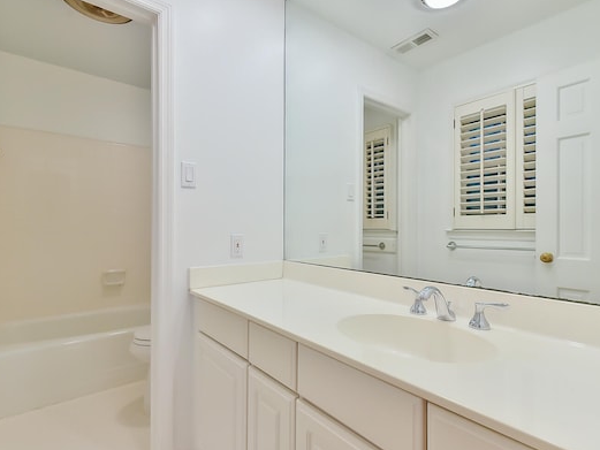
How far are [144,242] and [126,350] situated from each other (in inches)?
39.9

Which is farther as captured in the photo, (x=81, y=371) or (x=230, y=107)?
(x=81, y=371)

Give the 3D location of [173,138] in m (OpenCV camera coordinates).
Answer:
(-0.56, -0.38, 1.33)

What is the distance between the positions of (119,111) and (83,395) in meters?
2.23

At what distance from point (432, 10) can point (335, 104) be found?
584mm

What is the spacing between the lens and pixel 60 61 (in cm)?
228

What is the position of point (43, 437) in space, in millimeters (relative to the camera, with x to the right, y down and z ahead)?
(-1326, 1099, 1595)

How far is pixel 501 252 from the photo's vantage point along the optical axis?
3.27 ft

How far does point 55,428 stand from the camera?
167 centimetres

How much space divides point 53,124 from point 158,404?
229 centimetres

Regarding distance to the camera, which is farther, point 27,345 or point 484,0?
point 27,345

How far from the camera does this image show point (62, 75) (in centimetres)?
238

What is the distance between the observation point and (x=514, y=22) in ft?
3.12

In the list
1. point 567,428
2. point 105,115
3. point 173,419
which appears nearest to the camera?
point 567,428

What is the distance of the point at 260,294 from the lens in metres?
1.33

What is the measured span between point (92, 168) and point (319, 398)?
269cm

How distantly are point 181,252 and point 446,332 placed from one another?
109cm

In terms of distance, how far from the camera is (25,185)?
2.28 metres

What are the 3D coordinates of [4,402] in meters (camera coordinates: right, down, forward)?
(-1.68, 1.01, 1.75)

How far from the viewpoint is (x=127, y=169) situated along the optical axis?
2.75 m

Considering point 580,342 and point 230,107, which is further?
point 230,107

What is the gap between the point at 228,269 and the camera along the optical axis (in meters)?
1.50

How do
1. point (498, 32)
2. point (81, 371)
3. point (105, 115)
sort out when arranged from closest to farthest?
point (498, 32), point (81, 371), point (105, 115)
